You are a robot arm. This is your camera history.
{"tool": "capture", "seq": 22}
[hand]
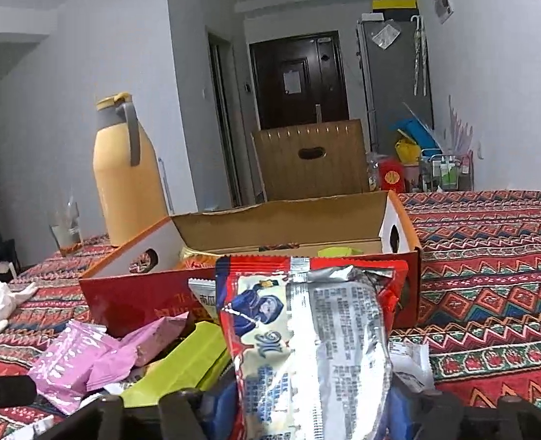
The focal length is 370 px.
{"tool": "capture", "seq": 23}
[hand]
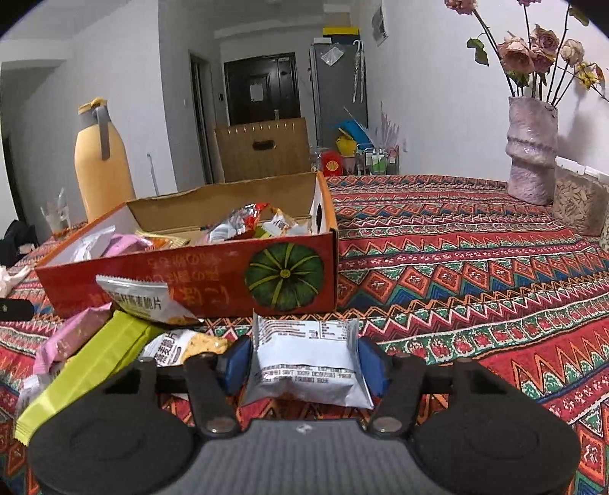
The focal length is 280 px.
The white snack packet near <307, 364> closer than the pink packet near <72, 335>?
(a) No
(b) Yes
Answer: b
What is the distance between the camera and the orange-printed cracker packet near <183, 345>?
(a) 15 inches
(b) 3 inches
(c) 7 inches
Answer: c
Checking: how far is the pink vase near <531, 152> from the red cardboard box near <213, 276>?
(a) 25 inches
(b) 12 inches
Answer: a
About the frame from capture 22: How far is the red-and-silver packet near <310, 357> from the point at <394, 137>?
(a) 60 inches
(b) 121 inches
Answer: b
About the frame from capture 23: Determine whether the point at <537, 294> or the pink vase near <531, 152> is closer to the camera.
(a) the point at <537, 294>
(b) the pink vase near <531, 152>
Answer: a
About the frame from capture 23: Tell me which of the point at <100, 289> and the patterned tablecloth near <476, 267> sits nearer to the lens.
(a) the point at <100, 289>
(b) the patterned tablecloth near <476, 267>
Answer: a
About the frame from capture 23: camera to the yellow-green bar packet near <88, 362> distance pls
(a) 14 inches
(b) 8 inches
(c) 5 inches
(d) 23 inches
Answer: c
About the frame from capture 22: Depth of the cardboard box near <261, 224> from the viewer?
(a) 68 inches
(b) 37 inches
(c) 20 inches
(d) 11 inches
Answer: c
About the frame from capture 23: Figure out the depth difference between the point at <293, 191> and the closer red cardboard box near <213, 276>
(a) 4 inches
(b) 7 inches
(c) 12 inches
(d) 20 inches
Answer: b
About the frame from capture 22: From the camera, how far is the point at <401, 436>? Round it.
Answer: 3 inches
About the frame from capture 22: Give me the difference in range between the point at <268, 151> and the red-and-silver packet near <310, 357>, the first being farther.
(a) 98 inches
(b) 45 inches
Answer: b
